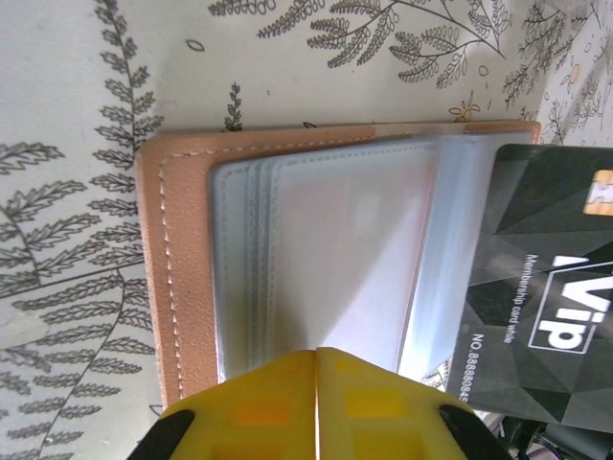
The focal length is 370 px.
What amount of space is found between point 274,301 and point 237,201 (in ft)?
0.084

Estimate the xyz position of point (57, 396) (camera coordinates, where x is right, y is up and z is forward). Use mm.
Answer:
(-48, -31, 70)

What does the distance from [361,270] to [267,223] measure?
3.5cm

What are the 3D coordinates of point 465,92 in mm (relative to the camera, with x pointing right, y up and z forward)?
(52, 46, 123)

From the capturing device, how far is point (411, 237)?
10.8 centimetres

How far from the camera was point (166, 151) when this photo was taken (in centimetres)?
6.2

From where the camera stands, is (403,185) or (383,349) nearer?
(403,185)

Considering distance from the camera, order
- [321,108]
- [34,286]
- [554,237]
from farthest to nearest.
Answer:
[554,237] > [321,108] > [34,286]

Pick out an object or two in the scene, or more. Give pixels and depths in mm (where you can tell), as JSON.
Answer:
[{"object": "clear sleeves", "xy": [335, 259]}, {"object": "black VIP card", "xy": [546, 278], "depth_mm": 115}]

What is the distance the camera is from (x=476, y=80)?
125 mm

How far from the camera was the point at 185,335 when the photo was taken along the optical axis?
7.5 cm

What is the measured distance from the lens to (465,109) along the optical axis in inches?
4.99

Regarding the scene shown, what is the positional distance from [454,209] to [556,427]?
37.2 cm

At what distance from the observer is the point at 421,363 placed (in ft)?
0.467

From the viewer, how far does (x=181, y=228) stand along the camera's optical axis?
6.7 cm

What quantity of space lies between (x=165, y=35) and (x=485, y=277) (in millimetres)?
114

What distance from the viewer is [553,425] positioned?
36.4 centimetres

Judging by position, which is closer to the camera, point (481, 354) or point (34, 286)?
point (34, 286)
